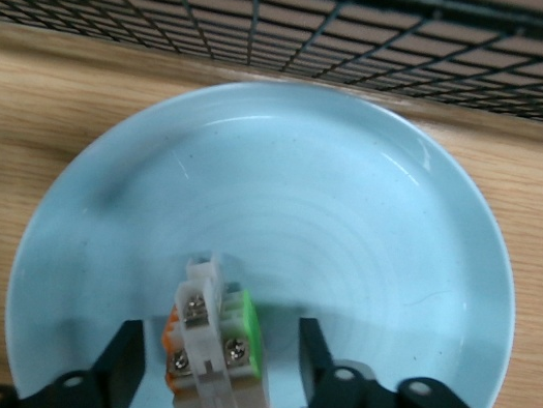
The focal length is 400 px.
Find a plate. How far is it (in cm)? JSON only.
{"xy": [348, 203], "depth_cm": 15.3}
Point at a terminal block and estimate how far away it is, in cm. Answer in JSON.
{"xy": [213, 348], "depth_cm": 12.4}
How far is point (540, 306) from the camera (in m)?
0.169
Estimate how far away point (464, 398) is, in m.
0.159
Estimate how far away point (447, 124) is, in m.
0.153
